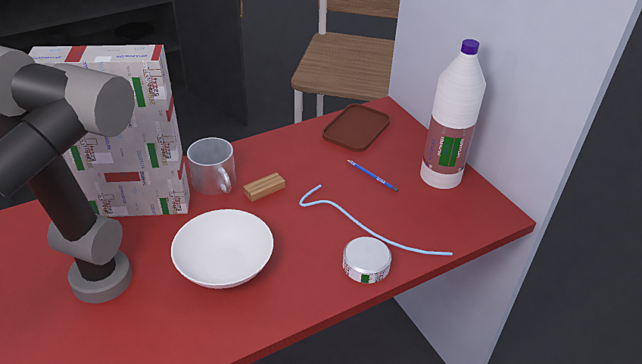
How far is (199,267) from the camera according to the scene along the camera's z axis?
96.0 cm

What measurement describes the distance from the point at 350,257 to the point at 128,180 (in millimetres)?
429

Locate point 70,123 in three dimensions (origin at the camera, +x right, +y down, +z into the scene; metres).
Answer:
(-0.287, -0.067, 0.624)

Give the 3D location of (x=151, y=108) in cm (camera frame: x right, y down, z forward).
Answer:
(-28.1, -12.1, 90.1)

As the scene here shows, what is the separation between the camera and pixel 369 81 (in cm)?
188.0

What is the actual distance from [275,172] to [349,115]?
29.1cm

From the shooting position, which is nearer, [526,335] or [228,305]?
[228,305]

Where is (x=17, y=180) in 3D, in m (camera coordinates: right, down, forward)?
(-0.335, -0.002, 0.599)

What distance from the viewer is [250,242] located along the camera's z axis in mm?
996

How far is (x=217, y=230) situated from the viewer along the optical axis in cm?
100.6

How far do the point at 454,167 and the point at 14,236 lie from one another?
0.858m

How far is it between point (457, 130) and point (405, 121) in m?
0.291

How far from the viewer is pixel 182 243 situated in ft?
3.148

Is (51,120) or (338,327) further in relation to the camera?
(338,327)

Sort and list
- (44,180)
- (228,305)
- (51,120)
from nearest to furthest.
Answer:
(51,120), (44,180), (228,305)

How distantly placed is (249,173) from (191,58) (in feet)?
4.879

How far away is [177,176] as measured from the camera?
100.1cm

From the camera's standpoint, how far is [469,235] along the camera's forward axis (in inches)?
41.11

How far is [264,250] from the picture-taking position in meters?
0.964

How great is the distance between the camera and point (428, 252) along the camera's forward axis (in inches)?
39.46

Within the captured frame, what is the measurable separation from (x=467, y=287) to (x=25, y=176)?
1.071m

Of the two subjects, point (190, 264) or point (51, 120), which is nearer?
point (51, 120)

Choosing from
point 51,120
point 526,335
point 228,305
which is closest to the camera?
point 51,120
